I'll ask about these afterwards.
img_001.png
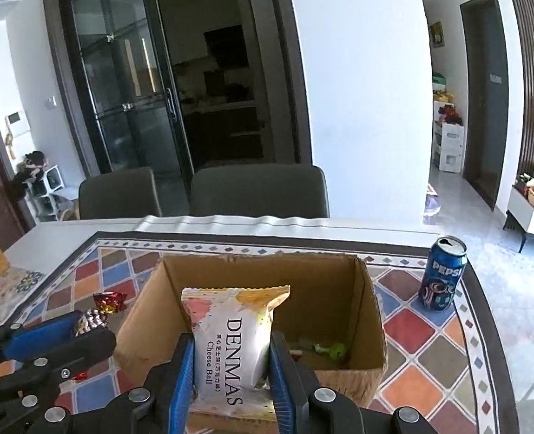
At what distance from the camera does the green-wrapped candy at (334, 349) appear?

0.32m.

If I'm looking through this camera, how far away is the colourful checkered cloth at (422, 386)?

0.28m.

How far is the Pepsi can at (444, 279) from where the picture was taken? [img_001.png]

0.36m.

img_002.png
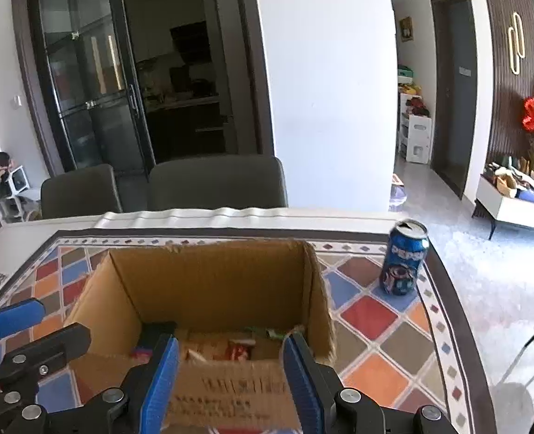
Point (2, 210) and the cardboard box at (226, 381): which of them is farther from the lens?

Point (2, 210).

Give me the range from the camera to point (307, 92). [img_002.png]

1.22m.

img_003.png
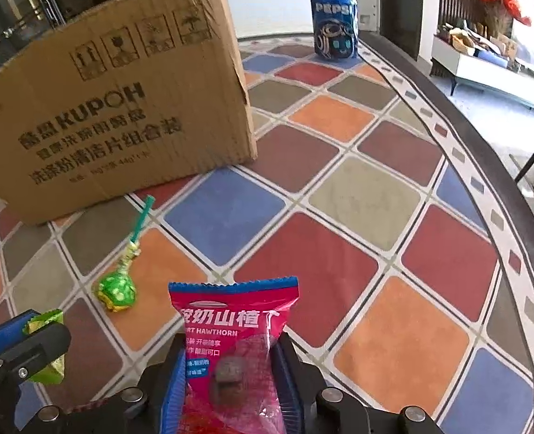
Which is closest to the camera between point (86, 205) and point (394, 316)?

Point (394, 316).

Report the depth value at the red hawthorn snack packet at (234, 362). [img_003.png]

0.09m.

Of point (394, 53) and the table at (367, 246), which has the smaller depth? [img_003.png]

The table at (367, 246).

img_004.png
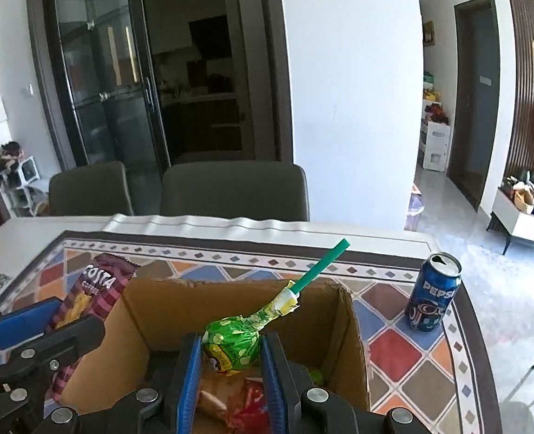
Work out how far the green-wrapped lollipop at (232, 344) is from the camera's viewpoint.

0.10m.

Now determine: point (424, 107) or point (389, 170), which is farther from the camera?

Point (424, 107).

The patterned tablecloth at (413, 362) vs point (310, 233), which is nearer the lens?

The patterned tablecloth at (413, 362).

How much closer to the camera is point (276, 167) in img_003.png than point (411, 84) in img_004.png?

0.83m.

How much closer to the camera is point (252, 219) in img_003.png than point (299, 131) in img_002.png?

1.12m.

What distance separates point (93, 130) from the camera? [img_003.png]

0.17m.

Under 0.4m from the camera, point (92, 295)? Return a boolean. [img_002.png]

True

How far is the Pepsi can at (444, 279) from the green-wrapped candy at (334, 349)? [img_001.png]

0.20m.

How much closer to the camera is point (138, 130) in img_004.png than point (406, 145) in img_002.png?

1.63m.

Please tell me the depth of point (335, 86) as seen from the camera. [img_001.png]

1.18m.

